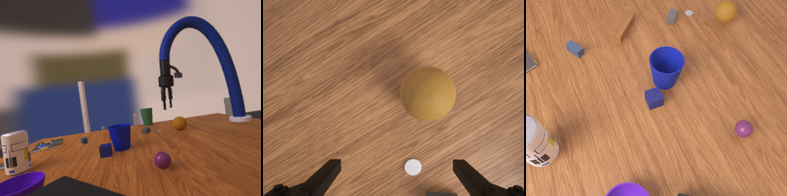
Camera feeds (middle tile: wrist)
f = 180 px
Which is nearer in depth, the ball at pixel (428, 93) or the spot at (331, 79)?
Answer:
ball at pixel (428, 93)
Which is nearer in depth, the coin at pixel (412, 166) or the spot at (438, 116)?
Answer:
spot at (438, 116)
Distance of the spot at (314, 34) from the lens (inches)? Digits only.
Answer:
9.2
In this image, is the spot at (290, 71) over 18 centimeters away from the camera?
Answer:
Yes
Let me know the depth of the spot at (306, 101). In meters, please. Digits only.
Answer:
0.243
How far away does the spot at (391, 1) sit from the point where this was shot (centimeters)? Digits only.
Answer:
23.0
